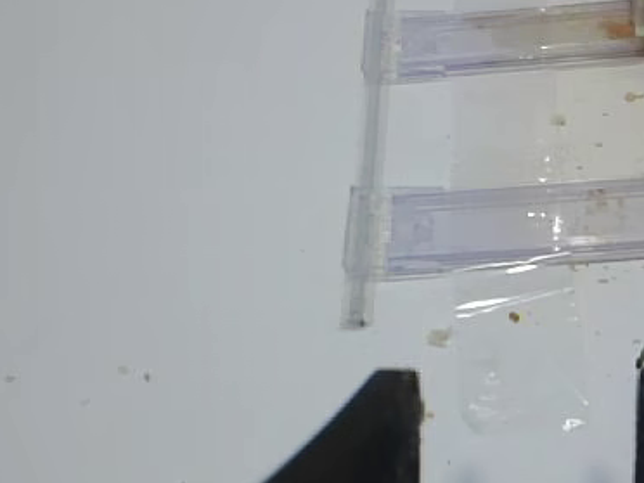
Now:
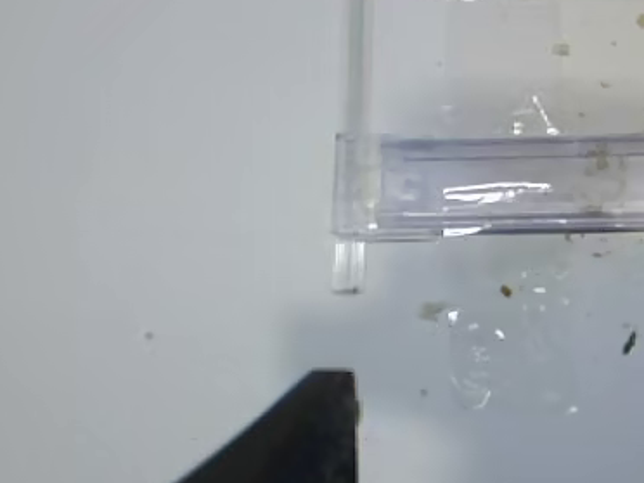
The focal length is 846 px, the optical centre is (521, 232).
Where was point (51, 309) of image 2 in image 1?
[52, 358]
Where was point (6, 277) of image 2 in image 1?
[11, 332]
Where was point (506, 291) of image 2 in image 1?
[514, 317]
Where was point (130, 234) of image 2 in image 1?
[143, 287]
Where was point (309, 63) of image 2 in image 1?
[329, 140]
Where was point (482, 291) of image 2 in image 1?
[490, 318]
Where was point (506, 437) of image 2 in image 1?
[519, 456]
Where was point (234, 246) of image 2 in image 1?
[245, 292]
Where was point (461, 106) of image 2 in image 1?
[468, 166]
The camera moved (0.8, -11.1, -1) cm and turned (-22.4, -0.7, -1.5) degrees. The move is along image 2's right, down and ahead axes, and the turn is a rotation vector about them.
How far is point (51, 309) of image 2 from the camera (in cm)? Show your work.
Same point in image 1: (52, 358)
Lens distortion: small
Without the rotation = (52, 358) rotated by (22.4, 0.7, 1.5) degrees = (57, 10)
Disparity in y = 10 − 309 = -299 px
Pixels from centre = 10 − 232 = -222 px
Depth = (focal length × move down − pixels from centre × move ahead) / disparity = (846 × (-11.1) − (-222) × (-1)) / (-299) = (-9390.6 − 222) / (-299) = -9612.6 / (-299) = 32.1 cm
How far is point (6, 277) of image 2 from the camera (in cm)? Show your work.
Same point in image 1: (11, 332)
Lens distortion: small
Without the rotation = (11, 332) rotated by (22.4, 0.7, 1.5) degrees = (10, -19)
Disparity in y = -19 − 277 = -296 px
Pixels from centre = -19 − 232 = -251 px
Depth = (focal length × move down − pixels from centre × move ahead) / disparity = (846 × (-11.1) − (-251) × (-1)) / (-296) = (-9390.6 − 251) / (-296) = -9641.6 / (-296) = 32.6 cm
